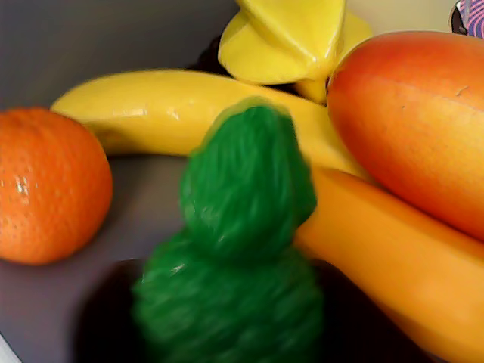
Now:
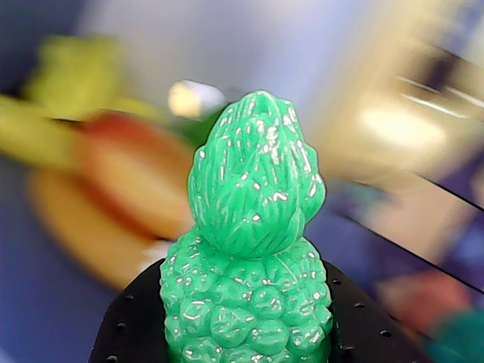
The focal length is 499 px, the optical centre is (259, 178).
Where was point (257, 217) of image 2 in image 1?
moved
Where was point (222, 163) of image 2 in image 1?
moved
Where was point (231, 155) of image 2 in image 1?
moved
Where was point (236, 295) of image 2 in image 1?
moved
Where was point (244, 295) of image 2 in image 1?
moved
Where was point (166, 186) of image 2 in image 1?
out of view
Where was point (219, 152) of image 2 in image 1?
moved
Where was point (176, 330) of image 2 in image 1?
moved
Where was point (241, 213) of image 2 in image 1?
moved
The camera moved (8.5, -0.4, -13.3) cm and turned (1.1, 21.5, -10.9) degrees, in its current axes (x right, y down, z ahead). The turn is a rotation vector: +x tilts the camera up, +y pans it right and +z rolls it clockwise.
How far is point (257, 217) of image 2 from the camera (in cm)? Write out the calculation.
Same point in image 1: it moved, so can't triangulate
Estimated depth ≈ 9.5 cm
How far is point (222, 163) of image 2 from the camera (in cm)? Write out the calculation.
Same point in image 1: it moved, so can't triangulate
Estimated depth ≈ 9.9 cm
